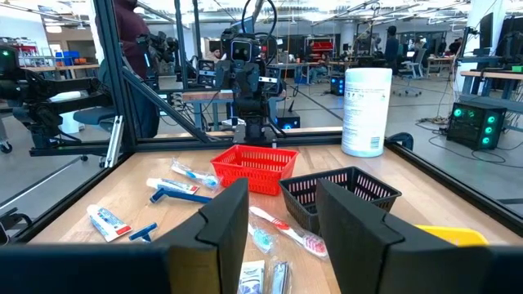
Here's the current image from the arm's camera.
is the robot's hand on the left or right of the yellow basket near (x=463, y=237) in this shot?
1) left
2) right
1)
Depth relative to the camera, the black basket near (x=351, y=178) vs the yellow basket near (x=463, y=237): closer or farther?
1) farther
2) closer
1)
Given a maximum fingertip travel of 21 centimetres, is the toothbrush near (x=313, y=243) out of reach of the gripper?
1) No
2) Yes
2)
